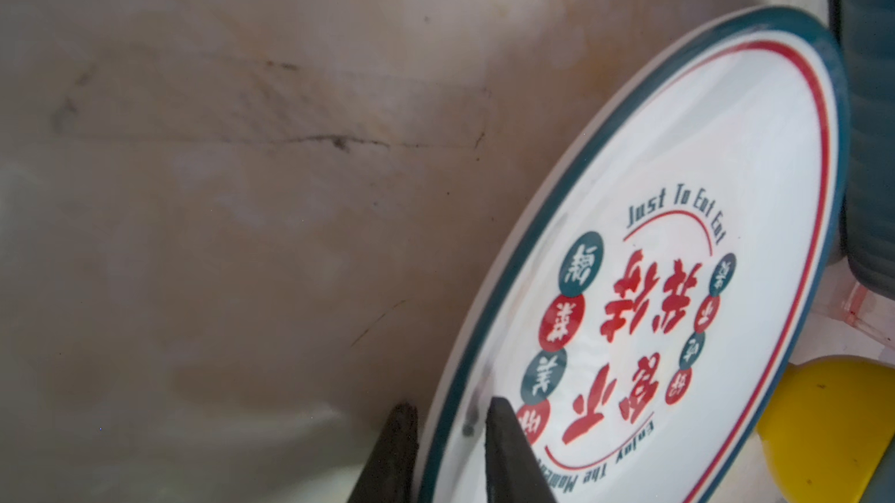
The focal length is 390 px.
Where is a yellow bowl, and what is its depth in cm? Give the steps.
Position in the image: (832, 416)
Opposite edges: (789, 501), (864, 359)
Size in the image = √((864 − 789)² + (501 − 359)²) = 161 px
Physical size ≈ 9.4 cm
Distance = focal length × physical size / size in the image = 390 × 9.4 / 161 = 22.8 cm
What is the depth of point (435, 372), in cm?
9.8
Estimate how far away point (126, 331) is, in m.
0.06
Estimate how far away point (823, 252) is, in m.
0.17
